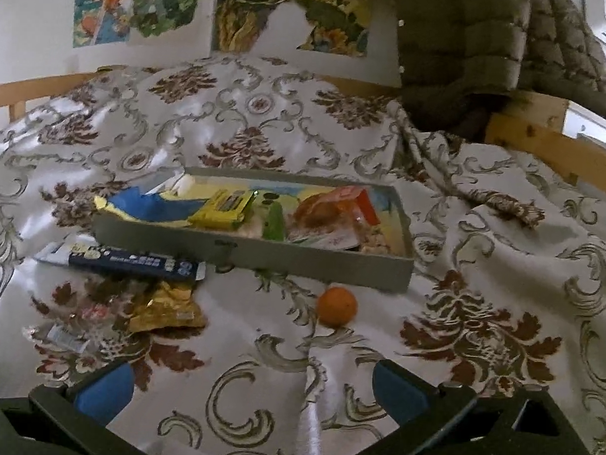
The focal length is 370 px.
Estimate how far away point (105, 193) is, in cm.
48.6
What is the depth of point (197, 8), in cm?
102.5
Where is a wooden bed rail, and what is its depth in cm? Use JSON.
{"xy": [556, 145], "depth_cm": 43.7}
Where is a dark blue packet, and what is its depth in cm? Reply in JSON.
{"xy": [135, 262], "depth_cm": 34.7}
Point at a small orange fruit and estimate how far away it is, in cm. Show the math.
Position in the image: (337, 306)
Edges: (319, 323), (352, 292)
Span in the image = √((352 - 319)² + (323 - 292)²) = 45 px
Physical span ≈ 3.9 cm
Distance from the camera = focal length × physical span / span in the image = 370 × 3.9 / 45 = 32.1 cm
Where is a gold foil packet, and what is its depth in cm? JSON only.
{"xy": [167, 311], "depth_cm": 31.1}
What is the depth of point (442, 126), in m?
0.767
